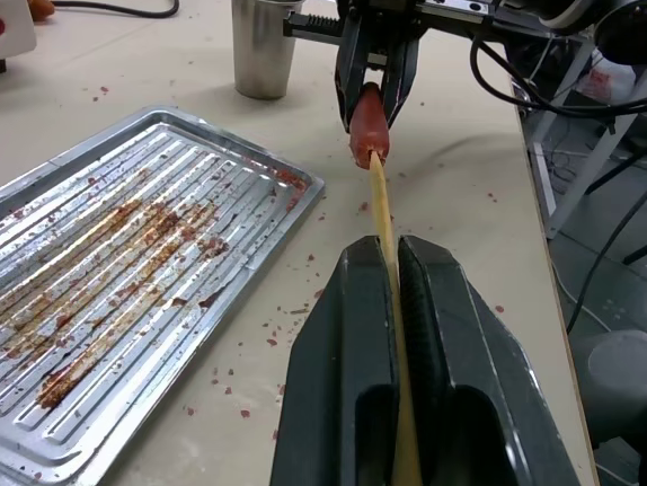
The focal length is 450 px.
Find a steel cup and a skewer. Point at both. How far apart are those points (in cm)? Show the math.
Steel cup: pixel (263, 38), depth ≈ 35.8 cm
Skewer: pixel (381, 205), depth ≈ 13.9 cm
Gap across the image ≈ 16.8 cm
Depth gap = 35.8 - 13.9 = 21.9 cm
Straight-line distance = √(gap across the image² + depth gap²) = √(16.8² + 21.9²) = 27.6 cm
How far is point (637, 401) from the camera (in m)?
0.35
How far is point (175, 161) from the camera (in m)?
0.29
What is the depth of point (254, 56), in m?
0.37
